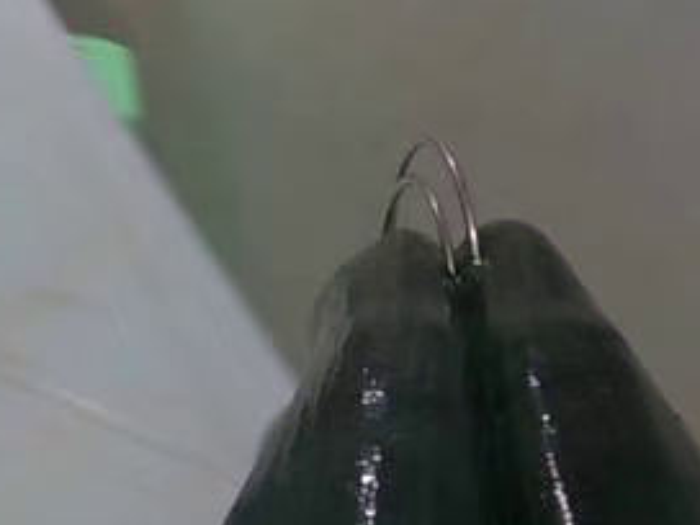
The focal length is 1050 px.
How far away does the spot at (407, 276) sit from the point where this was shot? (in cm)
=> 8.4 centimeters
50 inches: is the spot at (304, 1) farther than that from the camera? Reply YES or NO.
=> NO
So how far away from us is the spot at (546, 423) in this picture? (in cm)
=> 6.7 centimeters
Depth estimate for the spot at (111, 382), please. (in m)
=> 0.309 meters
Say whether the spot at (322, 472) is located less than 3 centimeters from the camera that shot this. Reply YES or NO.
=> NO
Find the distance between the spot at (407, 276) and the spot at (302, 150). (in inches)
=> 31.1 inches
